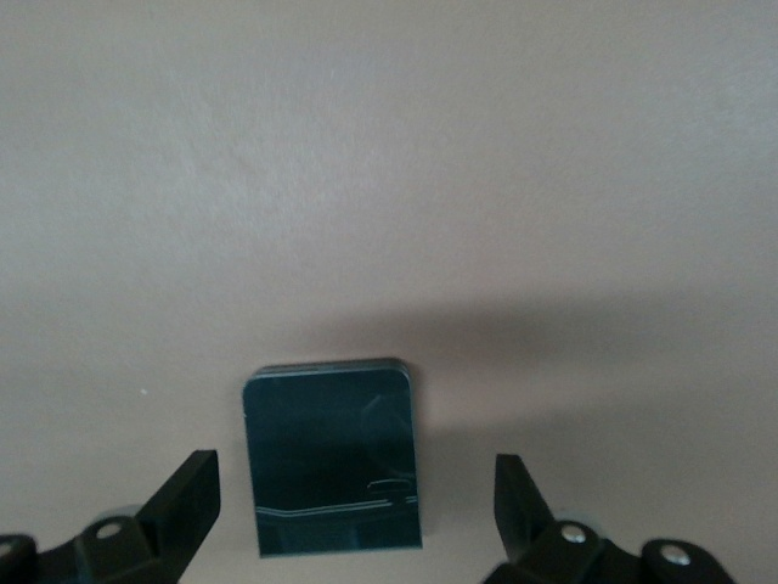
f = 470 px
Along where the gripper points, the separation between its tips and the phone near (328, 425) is 37 mm.
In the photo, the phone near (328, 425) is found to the left of the gripper.
